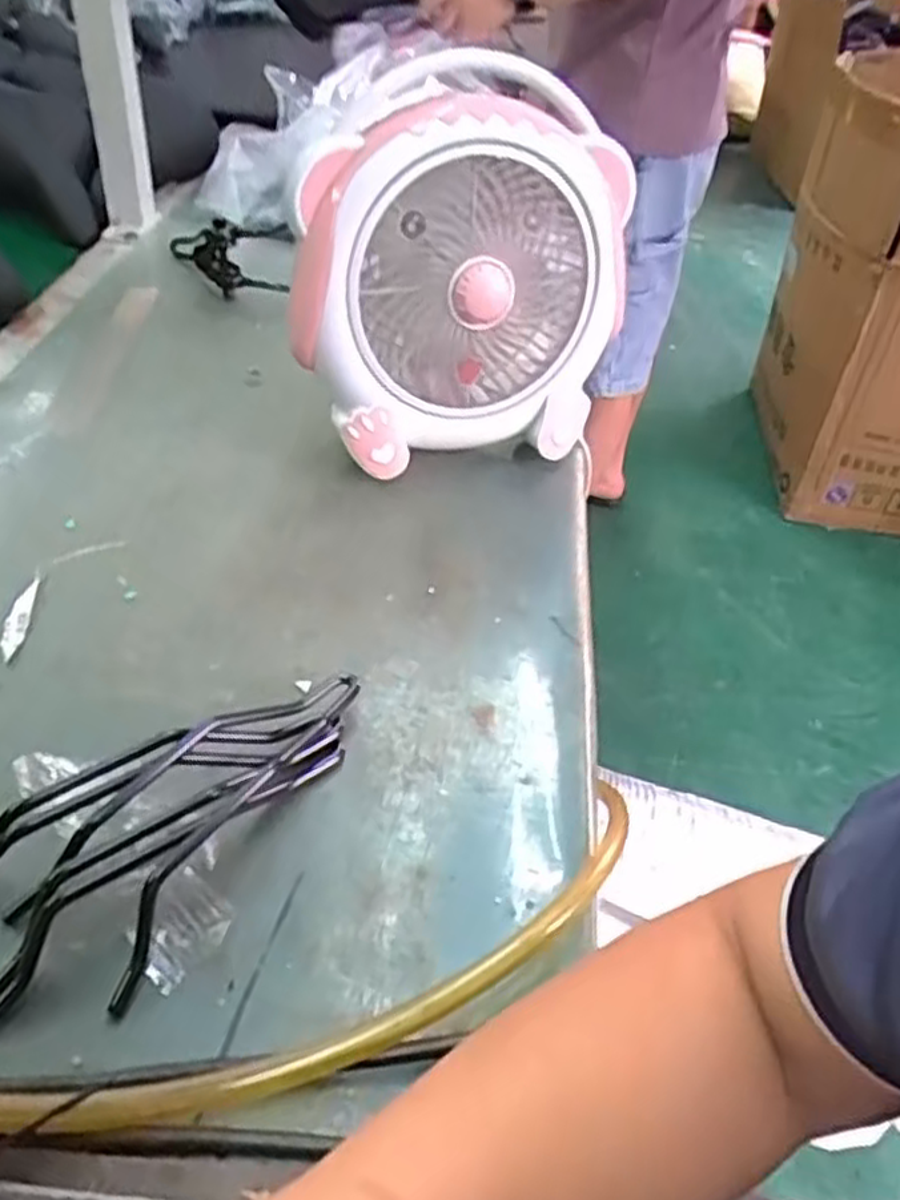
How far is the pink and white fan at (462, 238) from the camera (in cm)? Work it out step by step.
Edges: (462, 45), (462, 449)
Real size ~ 29.2 cm
Apparent size = 449 - 45 = 404 px
Focal length ~ 900 px
Depth = focal length * real size / apparent size = 900 * 29.2 / 404 = 65.0 cm
